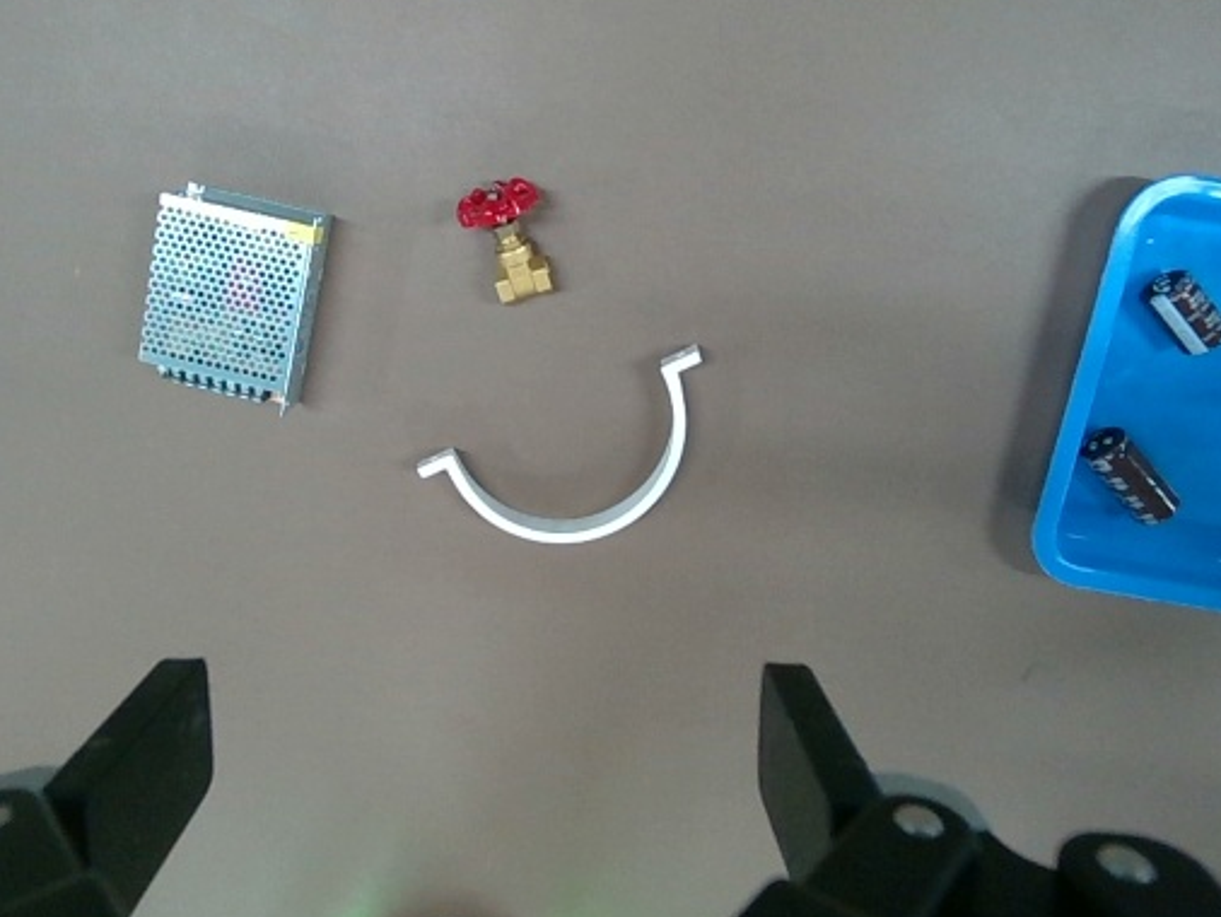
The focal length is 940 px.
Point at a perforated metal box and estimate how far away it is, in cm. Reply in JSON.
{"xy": [237, 259], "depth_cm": 58.5}
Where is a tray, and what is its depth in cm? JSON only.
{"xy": [1219, 421], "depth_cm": 59.9}
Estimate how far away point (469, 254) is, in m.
0.608
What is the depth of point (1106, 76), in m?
0.566
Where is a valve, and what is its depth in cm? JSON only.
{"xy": [495, 206], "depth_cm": 56.1}
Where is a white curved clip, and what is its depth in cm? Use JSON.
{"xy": [512, 520], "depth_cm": 62.5}
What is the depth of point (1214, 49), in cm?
56.0
